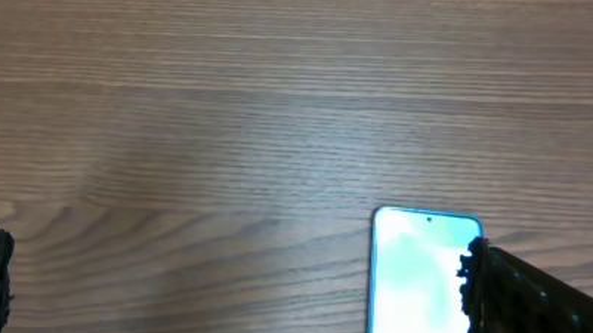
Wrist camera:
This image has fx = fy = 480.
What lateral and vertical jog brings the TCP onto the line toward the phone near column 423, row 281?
123 millimetres to the right / 184 millimetres down
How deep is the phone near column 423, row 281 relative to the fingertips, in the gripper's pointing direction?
about 166 millimetres
